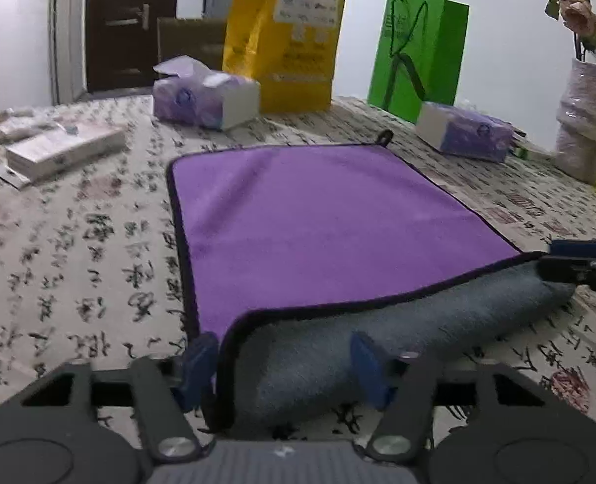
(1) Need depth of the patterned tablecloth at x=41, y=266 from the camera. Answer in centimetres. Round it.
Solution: About 22 centimetres
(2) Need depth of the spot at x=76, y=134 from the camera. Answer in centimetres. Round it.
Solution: About 38 centimetres
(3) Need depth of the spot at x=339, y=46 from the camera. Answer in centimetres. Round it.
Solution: About 176 centimetres
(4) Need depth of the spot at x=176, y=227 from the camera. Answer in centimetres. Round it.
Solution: About 27 centimetres
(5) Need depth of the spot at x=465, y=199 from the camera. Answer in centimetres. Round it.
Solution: About 39 centimetres
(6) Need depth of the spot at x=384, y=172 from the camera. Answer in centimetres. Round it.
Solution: About 41 centimetres
